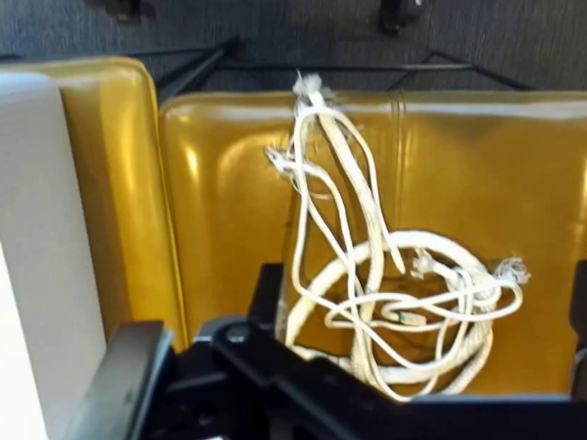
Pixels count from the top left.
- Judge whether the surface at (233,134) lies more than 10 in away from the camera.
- Yes
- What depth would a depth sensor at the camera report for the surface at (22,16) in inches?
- 46.2 in
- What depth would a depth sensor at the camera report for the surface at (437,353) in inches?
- 22.1 in
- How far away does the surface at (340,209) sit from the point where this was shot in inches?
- 20.7 in
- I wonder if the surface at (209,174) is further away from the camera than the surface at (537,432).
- Yes
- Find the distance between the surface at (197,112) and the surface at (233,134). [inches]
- 1.5 in
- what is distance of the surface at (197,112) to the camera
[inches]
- 19.7 in
